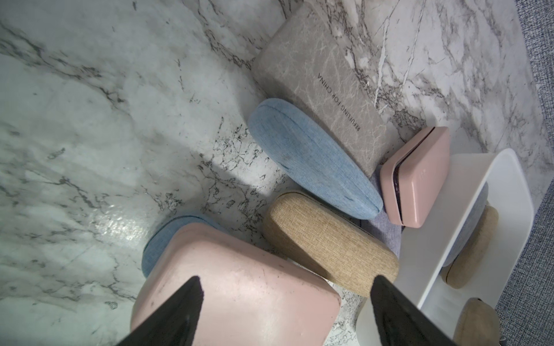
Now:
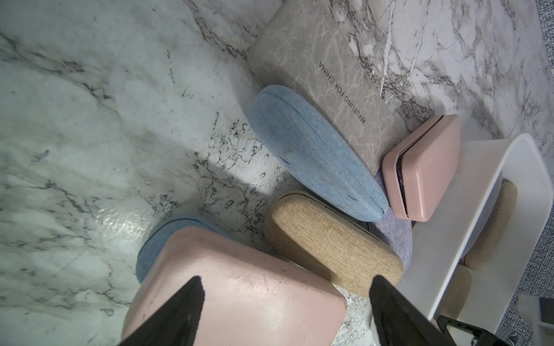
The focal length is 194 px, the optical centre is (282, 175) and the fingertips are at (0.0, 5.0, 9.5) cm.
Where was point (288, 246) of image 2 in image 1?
[286, 242]
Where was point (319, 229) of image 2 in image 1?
[315, 225]
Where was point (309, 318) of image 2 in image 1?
[304, 312]
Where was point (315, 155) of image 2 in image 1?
[313, 161]
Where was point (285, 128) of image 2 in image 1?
[284, 137]
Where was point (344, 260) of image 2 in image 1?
[341, 255]
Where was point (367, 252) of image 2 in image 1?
[362, 246]
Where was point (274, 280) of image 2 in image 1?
[273, 274]
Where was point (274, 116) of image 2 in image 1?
[274, 127]
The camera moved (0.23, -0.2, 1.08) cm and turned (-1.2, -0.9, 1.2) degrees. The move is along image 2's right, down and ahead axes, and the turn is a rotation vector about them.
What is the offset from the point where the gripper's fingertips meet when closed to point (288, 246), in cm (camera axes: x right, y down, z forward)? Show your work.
Match in image 1: (286, 242)
Lens distortion: small
Without the rotation = (286, 242) rotated by (1.2, 0.9, -1.2) degrees = (290, 237)
Parallax in y = 237 − 246 = -9 px, too small to triangulate
Depth ≈ 17.9 cm
Right of the camera ≈ 0.6 cm
Down from the camera ≈ 6.1 cm
Offset = (right, down, depth) − fingertips = (0.6, 6.1, 17.9) − (0.0, 5.0, 9.5) = (0.6, 1.1, 8.4) cm
Is that point where the fingertips would close? no
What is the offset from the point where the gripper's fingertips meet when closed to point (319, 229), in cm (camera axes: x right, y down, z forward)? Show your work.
Match in image 1: (315, 225)
Lens distortion: small
Without the rotation = (315, 225) rotated by (1.2, 0.9, -1.2) degrees = (319, 220)
Parallax in y = 220 − 229 = -9 px, too small to triangulate
Depth ≈ 17.5 cm
Right of the camera ≈ 3.4 cm
Down from the camera ≈ 4.6 cm
Offset = (right, down, depth) − fingertips = (3.4, 4.6, 17.5) − (0.0, 5.0, 9.5) = (3.4, -0.4, 8.0) cm
Is that point where the fingertips would close? no
